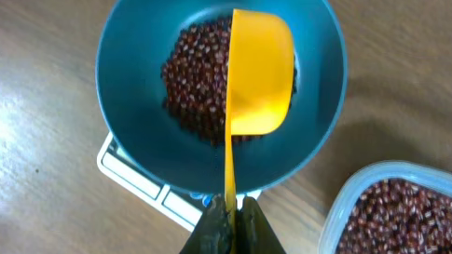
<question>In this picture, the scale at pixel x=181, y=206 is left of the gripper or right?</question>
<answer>left</answer>
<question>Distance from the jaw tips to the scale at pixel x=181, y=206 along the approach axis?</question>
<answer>~14.7 cm</answer>
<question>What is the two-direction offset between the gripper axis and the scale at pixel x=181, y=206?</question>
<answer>5.5 cm to the left, 14.1 cm down</answer>
